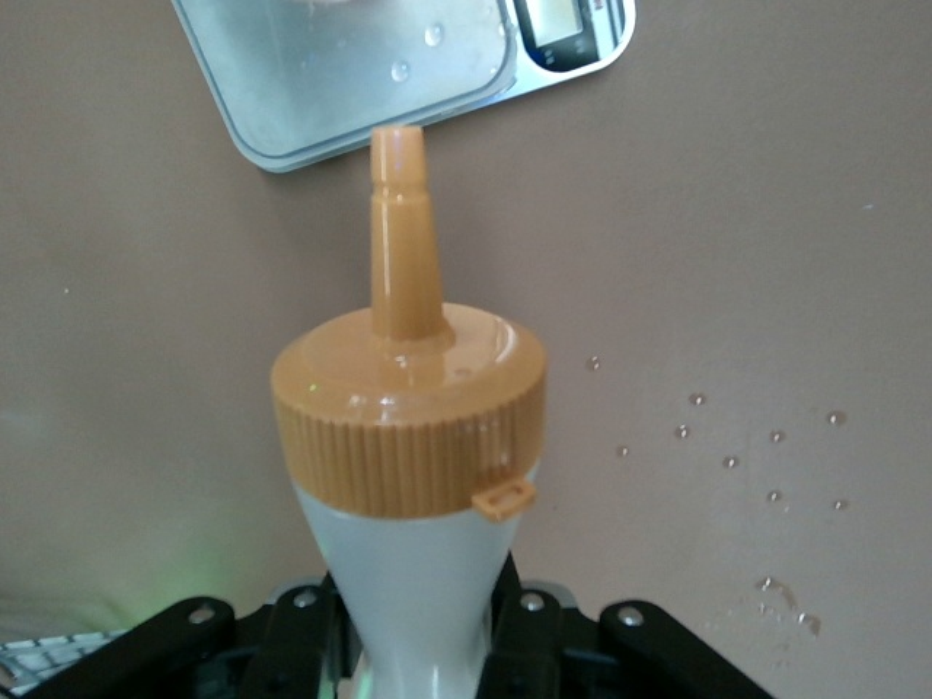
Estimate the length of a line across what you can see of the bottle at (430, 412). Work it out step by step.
True span ~ 4.7 cm
Opposite edges: (275, 412), (543, 412)
Apparent span = 543 - 275 = 268 px
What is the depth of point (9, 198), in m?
0.341
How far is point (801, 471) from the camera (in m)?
0.369
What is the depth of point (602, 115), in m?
0.291
